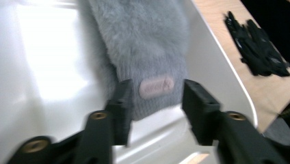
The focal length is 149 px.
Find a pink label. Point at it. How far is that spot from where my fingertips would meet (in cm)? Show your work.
Where the fingertips would meet: pixel (157, 91), depth ≈ 11.4 cm
Pink label: pixel (156, 86), depth ≈ 14.6 cm
Forward = object depth - fingertip depth = 14.6 - 11.4 = 3.2 cm
Right of the fingertips ≈ 0.1 cm
Down from the fingertips ≈ -0.3 cm
Distance = sqrt(forward^2 + right^2 + down^2) = sqrt(3.2^2 + 0.1^2 + (-0.3)^2) = 3.2 cm
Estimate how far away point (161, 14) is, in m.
0.179
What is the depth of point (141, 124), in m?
0.196
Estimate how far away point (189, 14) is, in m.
0.198
